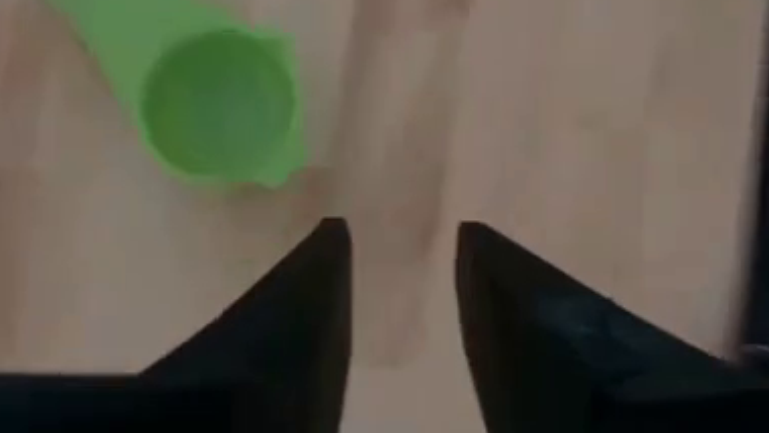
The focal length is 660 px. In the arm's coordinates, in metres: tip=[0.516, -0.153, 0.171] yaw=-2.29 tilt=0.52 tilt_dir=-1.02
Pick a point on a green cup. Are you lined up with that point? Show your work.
Green cup: at (201, 73)
Spot straight below the gripper: (313, 249)
Error right in the image ≈ -0.047 m
Error up in the image ≈ 0.067 m
Image right, in the arm's axes = (cos(yaw), sin(yaw)) = (cos(-2.29), sin(-2.29)) = (-0.659, -0.752)
Image up, in the arm's axes = (-sin(yaw), cos(yaw)) = (0.752, -0.659)
Move = error right * image right + error up * image up = -0.047 * (-0.659, -0.752) + 0.067 * (0.752, -0.659) = (0.081, -0.009) m
New position = tip + move = (0.516, -0.153) + (0.081, -0.009) = (0.597, -0.162) m
Length of the move = sqrt(0.081^2 + (-0.009)^2) = 0.081 m
Lined up (within 0.02 m)? 0.081 >= 0.02, so no
